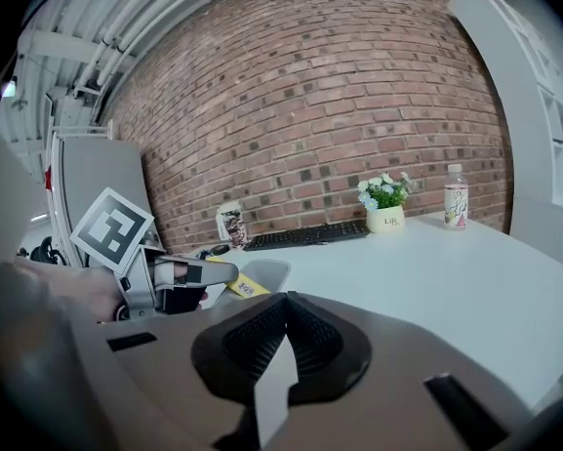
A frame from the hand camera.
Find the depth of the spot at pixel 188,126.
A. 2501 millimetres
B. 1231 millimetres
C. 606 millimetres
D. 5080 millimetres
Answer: C
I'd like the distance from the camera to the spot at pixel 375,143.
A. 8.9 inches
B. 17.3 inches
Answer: B
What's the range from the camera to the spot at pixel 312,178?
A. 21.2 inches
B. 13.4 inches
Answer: A
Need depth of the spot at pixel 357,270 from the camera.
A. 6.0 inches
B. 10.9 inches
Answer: B
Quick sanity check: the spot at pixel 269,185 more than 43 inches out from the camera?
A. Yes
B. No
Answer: B
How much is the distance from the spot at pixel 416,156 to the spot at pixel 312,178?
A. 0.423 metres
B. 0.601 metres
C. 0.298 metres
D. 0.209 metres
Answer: A
